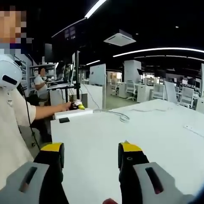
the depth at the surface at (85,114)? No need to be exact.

around 50 centimeters

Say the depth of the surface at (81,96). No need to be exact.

around 192 centimeters

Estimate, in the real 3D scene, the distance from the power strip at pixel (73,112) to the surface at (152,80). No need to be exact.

around 603 centimeters

